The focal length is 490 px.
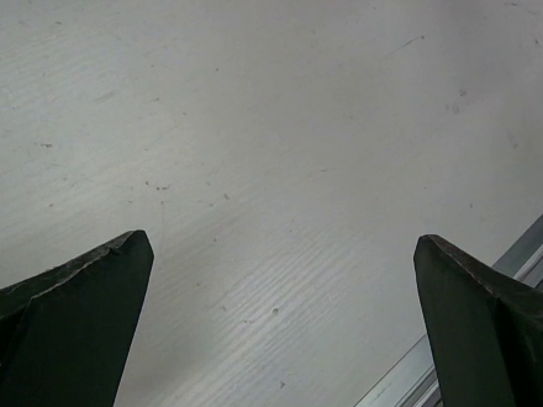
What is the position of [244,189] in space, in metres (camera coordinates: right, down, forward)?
(-0.014, -0.008, 0.264)

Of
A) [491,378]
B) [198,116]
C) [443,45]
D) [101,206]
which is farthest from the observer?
[443,45]

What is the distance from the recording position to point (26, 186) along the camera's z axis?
0.746ft

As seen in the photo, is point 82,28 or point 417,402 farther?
point 417,402

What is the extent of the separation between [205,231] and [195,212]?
0.011 meters

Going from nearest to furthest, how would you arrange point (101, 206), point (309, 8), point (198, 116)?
point (101, 206)
point (198, 116)
point (309, 8)

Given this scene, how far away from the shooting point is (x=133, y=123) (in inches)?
9.83

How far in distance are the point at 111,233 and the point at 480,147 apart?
0.815 feet

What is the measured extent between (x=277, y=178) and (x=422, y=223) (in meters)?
0.101

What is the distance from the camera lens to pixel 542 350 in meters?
0.070

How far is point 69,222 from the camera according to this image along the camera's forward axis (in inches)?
9.10

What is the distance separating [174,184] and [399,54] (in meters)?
0.177

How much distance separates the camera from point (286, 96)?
28.4 centimetres

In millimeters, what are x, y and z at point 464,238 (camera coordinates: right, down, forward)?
(127, 23, 312)

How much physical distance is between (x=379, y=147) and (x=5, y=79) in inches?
8.11

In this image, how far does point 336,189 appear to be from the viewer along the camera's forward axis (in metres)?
0.284

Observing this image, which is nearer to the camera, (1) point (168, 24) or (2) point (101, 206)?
(2) point (101, 206)

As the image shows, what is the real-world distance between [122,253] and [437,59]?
10.92 inches

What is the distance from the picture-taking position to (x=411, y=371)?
0.283 m

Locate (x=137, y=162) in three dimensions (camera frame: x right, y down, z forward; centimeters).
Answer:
(-6.7, -2.1, 24.7)

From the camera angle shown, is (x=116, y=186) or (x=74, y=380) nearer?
(x=74, y=380)

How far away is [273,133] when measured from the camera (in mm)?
276

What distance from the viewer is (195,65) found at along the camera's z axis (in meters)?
0.267
